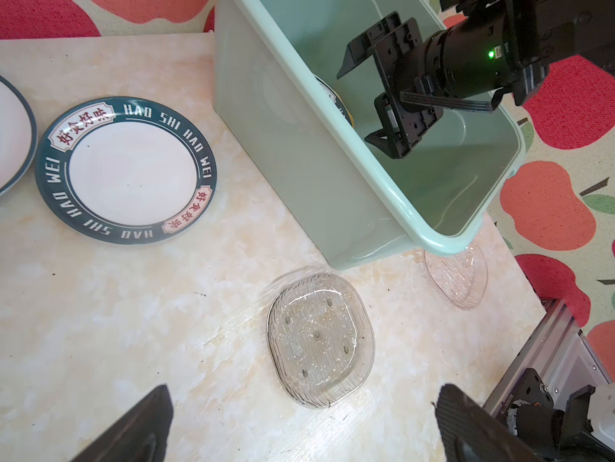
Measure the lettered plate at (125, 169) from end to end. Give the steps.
Actual size ≈ 17.8 cm
Edges: (115, 242), (136, 98)
Apparent size = √((136 − 115)² + (242 − 98)²) = 146 px
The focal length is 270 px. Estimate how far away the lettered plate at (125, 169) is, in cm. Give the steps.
Distance from the camera = focal length × actual size ÷ apparent size = 270 × 17.8 ÷ 146 = 32.9 cm
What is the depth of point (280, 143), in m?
0.321
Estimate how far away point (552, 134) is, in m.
0.522
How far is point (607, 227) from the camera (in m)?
0.509
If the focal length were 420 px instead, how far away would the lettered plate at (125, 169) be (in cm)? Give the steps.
Distance from the camera = focal length × actual size ÷ apparent size = 420 × 17.8 ÷ 146 = 51.2 cm
